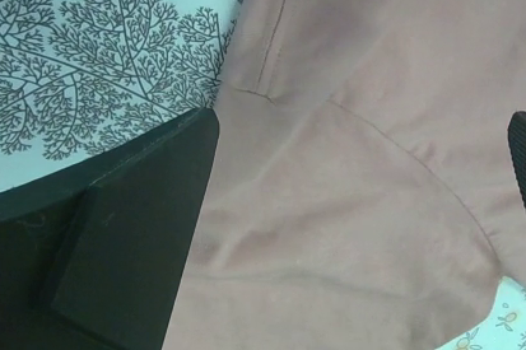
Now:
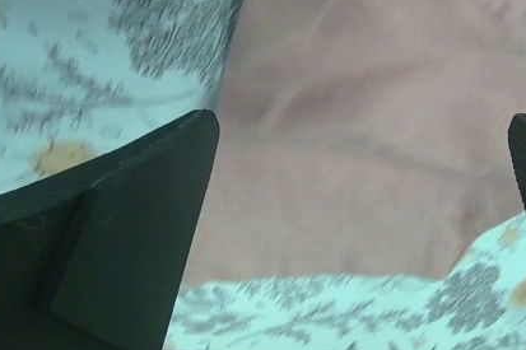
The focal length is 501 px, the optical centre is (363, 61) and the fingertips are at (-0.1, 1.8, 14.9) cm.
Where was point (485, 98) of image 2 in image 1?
[421, 228]
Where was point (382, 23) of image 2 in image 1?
[320, 171]
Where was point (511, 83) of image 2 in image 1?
[444, 213]
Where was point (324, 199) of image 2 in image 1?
[273, 326]
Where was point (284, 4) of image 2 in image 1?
[231, 162]
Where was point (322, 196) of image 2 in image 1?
[272, 324]
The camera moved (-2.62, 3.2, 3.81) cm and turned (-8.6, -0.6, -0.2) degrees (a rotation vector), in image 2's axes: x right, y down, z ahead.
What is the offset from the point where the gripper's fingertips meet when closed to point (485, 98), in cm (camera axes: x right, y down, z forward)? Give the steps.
Same point in image 1: (421, 228)
Lens distortion: small
With the camera's turn undone = (421, 228) rotated by (8.6, 0.6, 0.2) degrees = (424, 148)
Parallax in x = 424 - 485 = -61 px
Pixels from centre = 424 - 363 = 61 px
Depth = (focal length · move right - pixels from centre · move ahead) / parallax = (501 · (-2.62) - 61 · 3.81) / (-61) = (-1312.62 - 232.41) / (-61) = -1545.03 / (-61) = 25.3 cm
Right of the camera = (x - centre x) · depth / focal length = (485 - 363) · 25.3 / 501 = 6.2 cm
Down from the camera = (y - centre y) · depth / focal length = (98 - 61) · 25.3 / 501 = 1.9 cm
Offset = (right, down, depth) - fingertips = (6.2, 1.9, 25.3) - (-0.1, 1.8, 14.9) = (6.3, 0.1, 10.4) cm
Would closing now pinch that exact spot? no
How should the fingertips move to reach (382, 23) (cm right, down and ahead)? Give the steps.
Same point in image 1: (320, 171)
Lens distortion: small
With the camera's turn undone = (320, 171) rotated by (8.6, 0.6, 0.2) degrees = (326, 94)
Parallax in y = 94 - 23 = 71 px
Pixels from centre = 94 - 61 = 33 px
Depth = (focal length · move down - pixels from centre · move ahead) / parallax = (501 · 3.2 - 33 · 3.81) / 71 = (1603.2 - 125.73) / 71 = 1477.47 / 71 = 20.8 cm
Right of the camera = (x - centre x) · depth / focal length = (382 - 363) · 20.8 / 501 = 0.8 cm
Down from the camera = (y - centre y) · depth / focal length = (23 - 61) · 20.8 / 501 = -1.6 cm
Offset = (right, down, depth) - fingertips = (0.8, -1.6, 20.8) - (-0.1, 1.8, 14.9) = (0.9, -3.4, 5.9) cm
Would closing now pinch that exact spot? no
